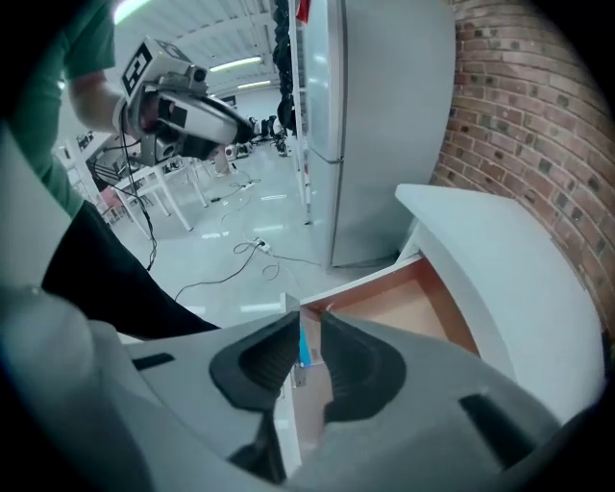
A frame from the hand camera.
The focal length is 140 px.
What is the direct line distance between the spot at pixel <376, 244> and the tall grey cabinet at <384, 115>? 68.5 cm
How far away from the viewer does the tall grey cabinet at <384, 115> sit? 36.8 cm
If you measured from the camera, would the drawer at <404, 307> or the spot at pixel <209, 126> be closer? the spot at pixel <209, 126>
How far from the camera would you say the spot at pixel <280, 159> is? 306.5 cm
